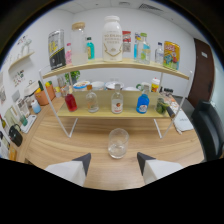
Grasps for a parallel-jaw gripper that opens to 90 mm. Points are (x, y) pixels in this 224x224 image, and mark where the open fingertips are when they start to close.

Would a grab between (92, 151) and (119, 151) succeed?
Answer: No

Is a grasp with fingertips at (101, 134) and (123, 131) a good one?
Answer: No

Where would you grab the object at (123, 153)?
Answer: [[106, 139], [130, 141]]

